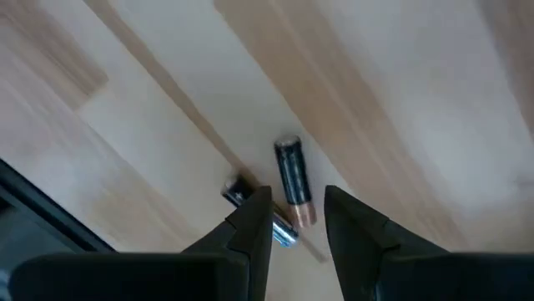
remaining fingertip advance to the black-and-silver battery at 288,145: 28 millimeters
